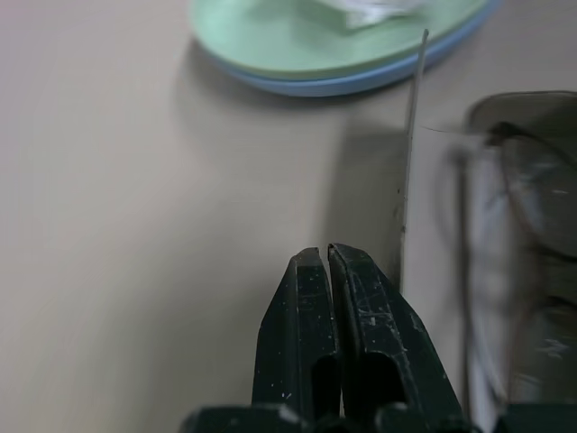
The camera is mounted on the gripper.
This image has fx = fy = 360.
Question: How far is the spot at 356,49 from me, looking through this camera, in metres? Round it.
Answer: about 0.19 m

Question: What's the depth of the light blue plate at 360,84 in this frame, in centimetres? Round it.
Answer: about 18 cm

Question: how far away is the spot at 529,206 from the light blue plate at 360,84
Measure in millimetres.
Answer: about 96 mm

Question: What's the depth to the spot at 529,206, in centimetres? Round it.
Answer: about 15 cm

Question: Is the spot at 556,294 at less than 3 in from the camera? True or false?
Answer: false

